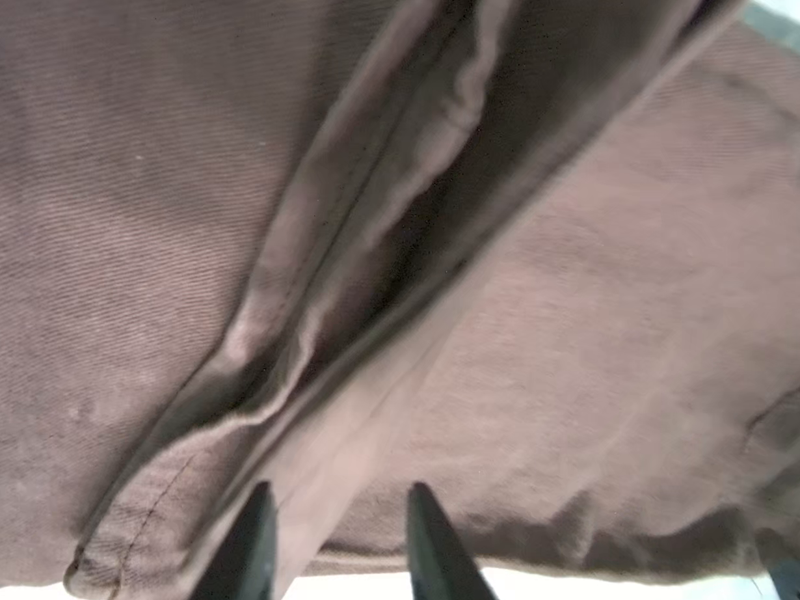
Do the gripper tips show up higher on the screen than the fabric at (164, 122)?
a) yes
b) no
b) no
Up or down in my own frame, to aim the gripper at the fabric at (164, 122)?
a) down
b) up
b) up
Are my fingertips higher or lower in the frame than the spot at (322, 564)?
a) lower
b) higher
b) higher
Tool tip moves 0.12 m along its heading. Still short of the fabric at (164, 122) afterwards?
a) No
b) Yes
a) No
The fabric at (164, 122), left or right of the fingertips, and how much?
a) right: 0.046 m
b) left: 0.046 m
b) left: 0.046 m
